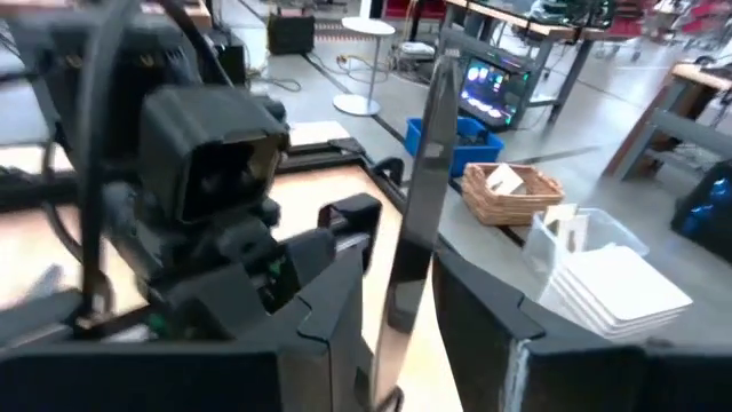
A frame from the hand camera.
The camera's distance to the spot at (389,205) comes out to 0.65m.
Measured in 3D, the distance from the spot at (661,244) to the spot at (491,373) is 2.71m.
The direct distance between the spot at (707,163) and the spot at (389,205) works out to 2.82m.
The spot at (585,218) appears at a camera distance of 1.77m.
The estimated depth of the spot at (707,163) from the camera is 2.41m.
